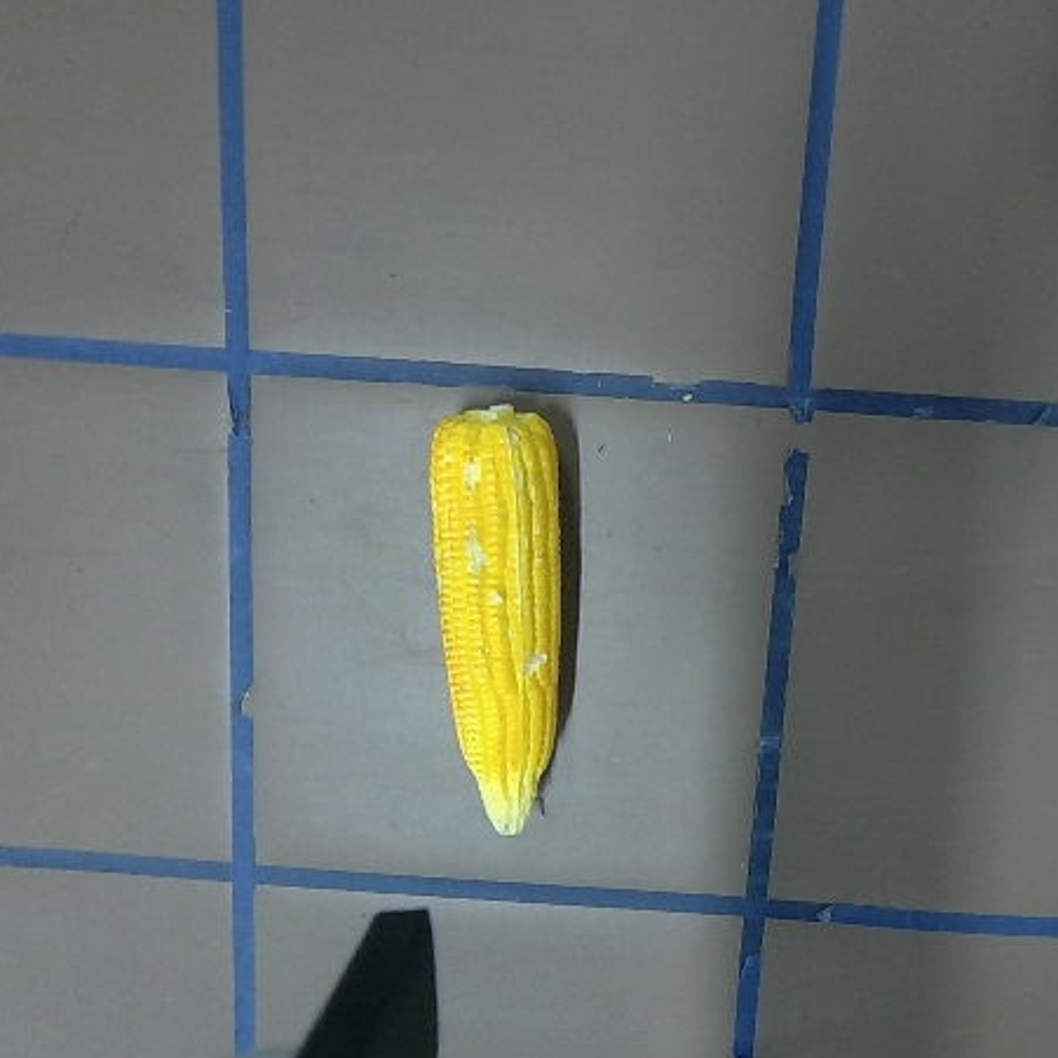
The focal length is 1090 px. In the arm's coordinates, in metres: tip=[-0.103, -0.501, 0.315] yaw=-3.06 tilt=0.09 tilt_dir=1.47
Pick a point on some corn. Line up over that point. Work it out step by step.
Corn: at (496, 536)
Where the gripper would land: (713, 530)
Error right in the picture ≈ -0.086 m
Error up in the picture ≈ 0.008 m
Picture right, in the arm's axes = (cos(yaw), sin(yaw)) = (cos(-3.06), sin(-3.06)) = (-0.997, -0.082)
Picture up, in the arm's axes = (-sin(yaw), cos(yaw)) = (0.082, -0.997)
Move = error right × picture right + error up × picture up = -0.086 × (-0.997, -0.082) + 0.008 × (0.082, -0.997) = (0.086, -0.001) m
Goal = tip + move = (-0.103, -0.501) + (0.086, -0.001) = (-0.017, -0.502) m
Length of the move = √(0.086² + (-0.001)²) = 0.086 m
Already lined up (within 0.02 m)? 0.086 ≥ 0.02, so no
